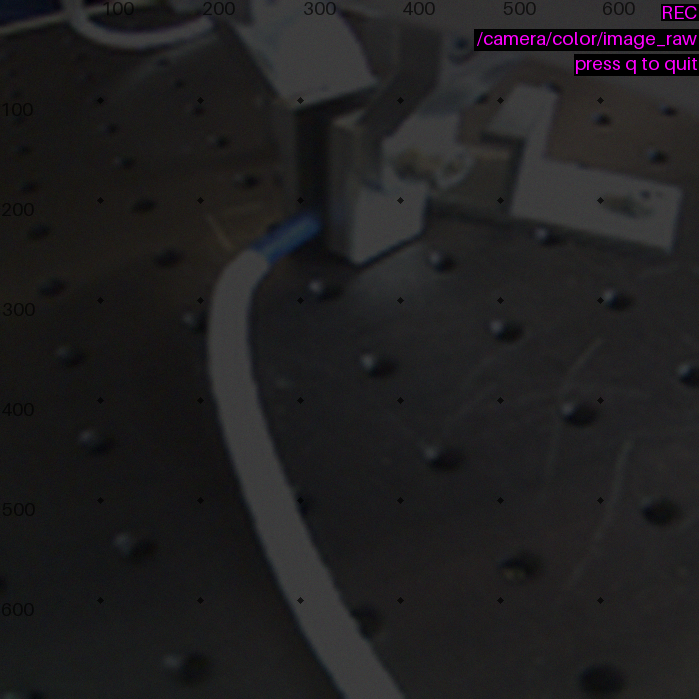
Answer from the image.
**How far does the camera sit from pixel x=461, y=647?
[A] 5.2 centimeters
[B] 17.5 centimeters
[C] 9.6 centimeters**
C

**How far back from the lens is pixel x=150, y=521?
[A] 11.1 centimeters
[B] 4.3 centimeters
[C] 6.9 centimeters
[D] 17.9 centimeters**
A

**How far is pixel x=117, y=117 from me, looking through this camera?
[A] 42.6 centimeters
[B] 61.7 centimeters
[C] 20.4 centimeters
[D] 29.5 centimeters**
C

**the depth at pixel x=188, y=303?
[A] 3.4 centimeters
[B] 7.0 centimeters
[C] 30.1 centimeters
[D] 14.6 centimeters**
D

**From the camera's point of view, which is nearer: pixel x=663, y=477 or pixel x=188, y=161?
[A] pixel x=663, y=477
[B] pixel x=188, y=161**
A

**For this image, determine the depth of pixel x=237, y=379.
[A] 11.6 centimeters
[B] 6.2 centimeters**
A

